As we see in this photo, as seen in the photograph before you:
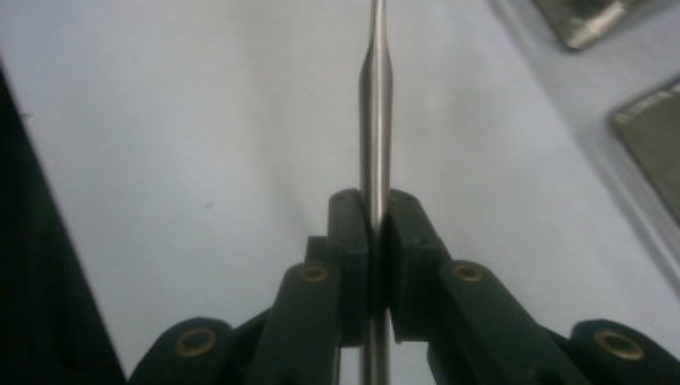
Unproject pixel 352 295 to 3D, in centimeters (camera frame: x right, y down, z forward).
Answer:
(0.3, 2.2, 7.5)

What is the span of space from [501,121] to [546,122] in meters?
0.03

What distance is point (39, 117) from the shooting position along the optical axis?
0.524ft

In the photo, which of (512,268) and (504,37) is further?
(504,37)

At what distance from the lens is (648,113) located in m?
0.17

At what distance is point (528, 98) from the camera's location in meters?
0.19

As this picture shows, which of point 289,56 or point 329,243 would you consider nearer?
point 329,243

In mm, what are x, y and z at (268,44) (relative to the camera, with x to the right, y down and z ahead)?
(-36, -76, 178)

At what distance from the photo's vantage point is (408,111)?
0.587 ft

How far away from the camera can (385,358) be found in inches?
3.49

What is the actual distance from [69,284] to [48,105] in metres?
0.08

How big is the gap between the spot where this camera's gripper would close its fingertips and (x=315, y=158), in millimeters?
65

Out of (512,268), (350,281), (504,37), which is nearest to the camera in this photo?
(350,281)

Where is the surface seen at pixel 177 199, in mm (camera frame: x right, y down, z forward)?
(-74, 3, 159)

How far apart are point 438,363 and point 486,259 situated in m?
0.11

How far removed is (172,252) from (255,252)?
0.04m

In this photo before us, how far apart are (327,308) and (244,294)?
0.10 meters

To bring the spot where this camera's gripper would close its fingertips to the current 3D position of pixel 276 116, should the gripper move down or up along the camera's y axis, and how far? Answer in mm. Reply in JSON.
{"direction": "up", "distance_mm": 44}

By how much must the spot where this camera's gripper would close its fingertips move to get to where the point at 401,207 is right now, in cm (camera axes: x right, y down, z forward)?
(0.8, -0.3, -2.0)

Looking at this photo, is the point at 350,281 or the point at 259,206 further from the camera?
the point at 259,206

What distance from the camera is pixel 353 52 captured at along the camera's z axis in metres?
0.18

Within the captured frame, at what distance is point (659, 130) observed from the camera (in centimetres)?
16.6

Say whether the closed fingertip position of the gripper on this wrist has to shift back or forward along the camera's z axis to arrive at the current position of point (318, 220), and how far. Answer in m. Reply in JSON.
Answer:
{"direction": "forward", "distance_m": 0.051}

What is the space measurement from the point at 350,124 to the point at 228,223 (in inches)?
2.97

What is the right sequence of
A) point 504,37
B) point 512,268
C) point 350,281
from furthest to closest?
point 504,37 → point 512,268 → point 350,281

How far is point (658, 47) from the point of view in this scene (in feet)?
0.66

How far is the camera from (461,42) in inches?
7.47
